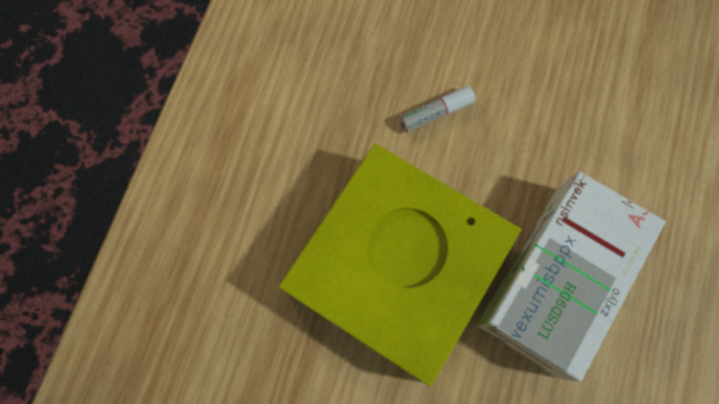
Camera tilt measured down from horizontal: 75°
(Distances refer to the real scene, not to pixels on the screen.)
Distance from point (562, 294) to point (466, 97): 4.8 inches
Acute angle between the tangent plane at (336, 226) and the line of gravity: 90°
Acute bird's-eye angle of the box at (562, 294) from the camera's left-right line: 57°
